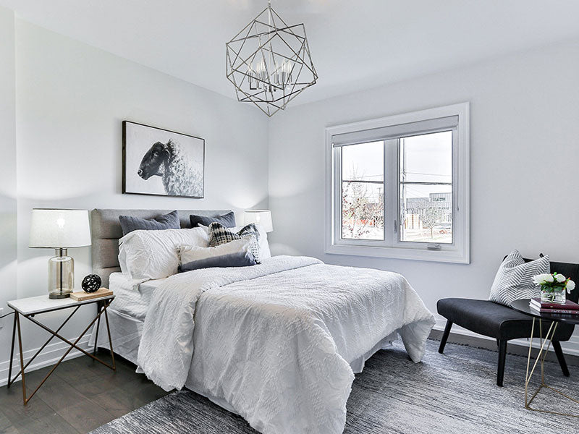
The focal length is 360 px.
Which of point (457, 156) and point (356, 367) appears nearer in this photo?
point (356, 367)

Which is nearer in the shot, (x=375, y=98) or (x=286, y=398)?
(x=286, y=398)

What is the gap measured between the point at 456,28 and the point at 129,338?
11.1ft

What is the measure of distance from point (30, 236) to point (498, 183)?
3.79m

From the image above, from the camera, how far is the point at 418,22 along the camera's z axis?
2627 mm

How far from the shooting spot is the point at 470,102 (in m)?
3.38

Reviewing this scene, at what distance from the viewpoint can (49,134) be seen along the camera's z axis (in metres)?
2.72

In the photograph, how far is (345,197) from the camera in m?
4.29

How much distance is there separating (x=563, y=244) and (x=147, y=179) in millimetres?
3660

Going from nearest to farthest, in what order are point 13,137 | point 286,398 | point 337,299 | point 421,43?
point 286,398, point 337,299, point 13,137, point 421,43

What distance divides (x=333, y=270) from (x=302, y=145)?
216 centimetres

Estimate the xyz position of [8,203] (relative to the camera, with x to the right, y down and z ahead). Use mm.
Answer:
(-1933, -92, 2457)

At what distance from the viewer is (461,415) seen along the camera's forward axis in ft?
6.55

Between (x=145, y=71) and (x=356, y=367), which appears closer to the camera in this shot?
(x=356, y=367)

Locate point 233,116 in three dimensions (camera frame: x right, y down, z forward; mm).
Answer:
(-676, -1207, 4305)

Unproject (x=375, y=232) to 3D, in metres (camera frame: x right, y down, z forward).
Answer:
(0.98, 0.18, 4.04)

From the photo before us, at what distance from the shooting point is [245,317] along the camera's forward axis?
185 centimetres

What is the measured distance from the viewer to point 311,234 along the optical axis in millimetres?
4438

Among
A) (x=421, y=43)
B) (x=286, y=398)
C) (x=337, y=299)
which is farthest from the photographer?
(x=421, y=43)

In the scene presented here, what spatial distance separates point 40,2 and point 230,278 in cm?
222

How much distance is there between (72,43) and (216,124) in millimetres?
1568

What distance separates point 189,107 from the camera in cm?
378

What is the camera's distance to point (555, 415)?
1999 mm
